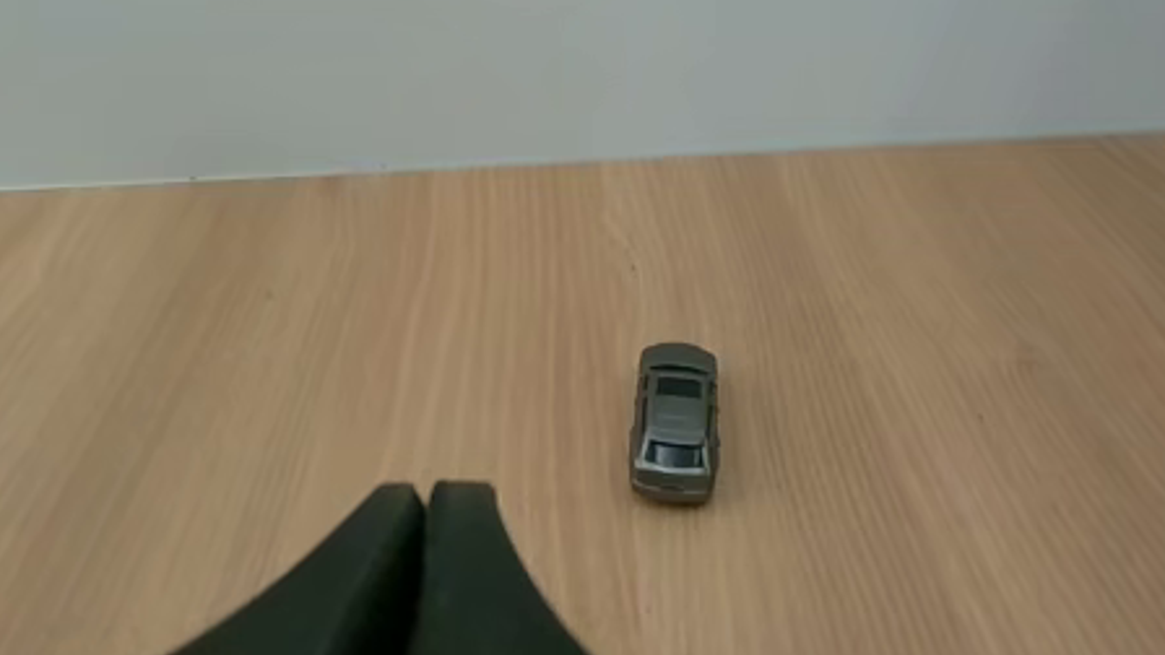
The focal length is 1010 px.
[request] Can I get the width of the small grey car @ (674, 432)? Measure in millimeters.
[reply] 25 mm wide.
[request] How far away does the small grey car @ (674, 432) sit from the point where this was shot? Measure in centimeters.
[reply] Depth: 29.4 cm.
